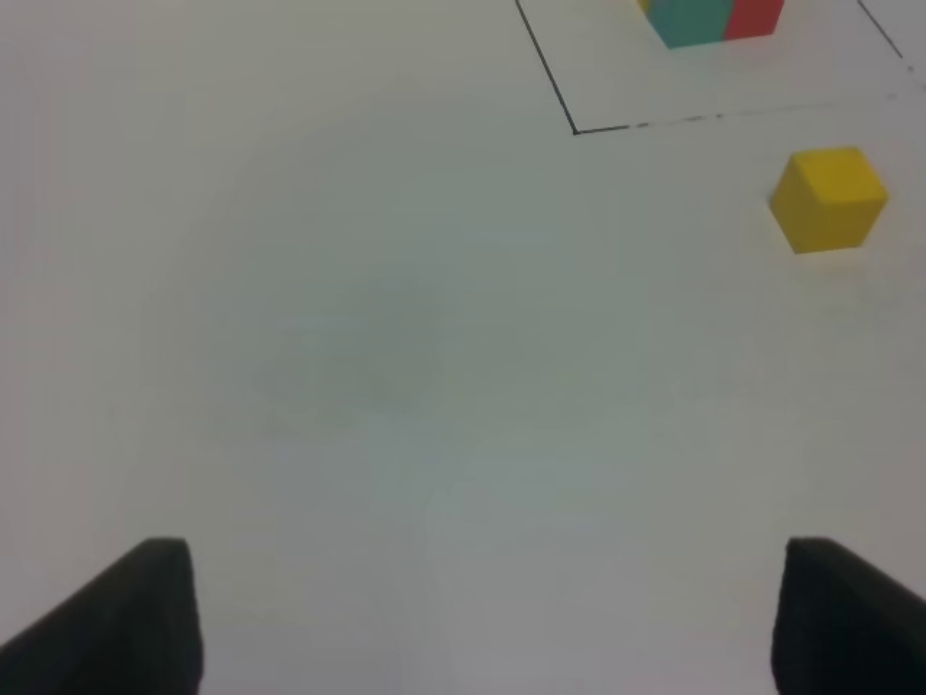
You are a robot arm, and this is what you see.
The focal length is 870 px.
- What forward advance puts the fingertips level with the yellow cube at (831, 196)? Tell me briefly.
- 35.1 centimetres from the fingertips.
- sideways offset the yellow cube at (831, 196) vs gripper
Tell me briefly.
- Best guess: 18.5 centimetres right.
